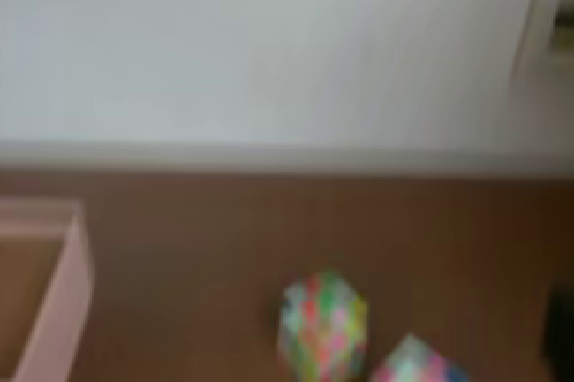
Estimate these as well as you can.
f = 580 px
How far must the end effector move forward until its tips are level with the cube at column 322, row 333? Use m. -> Looks like 0.287 m.
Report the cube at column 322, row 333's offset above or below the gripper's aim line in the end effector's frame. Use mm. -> It's 301 mm down.
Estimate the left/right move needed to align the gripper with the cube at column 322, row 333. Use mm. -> Best guess: 70 mm to the right.
